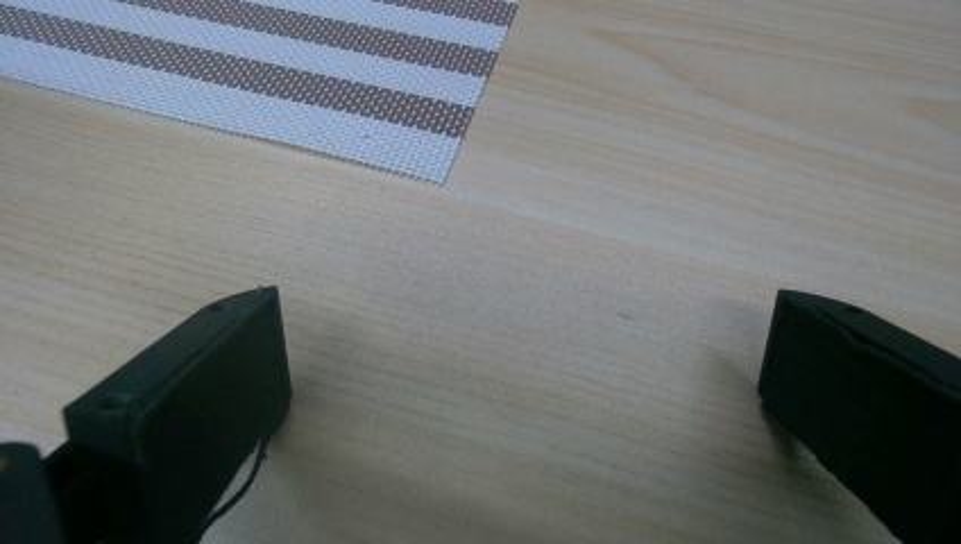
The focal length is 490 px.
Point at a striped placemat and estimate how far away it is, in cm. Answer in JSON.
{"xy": [345, 78], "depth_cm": 13.5}
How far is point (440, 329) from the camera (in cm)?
10.2
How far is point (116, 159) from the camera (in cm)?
12.2
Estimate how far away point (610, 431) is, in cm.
9.2
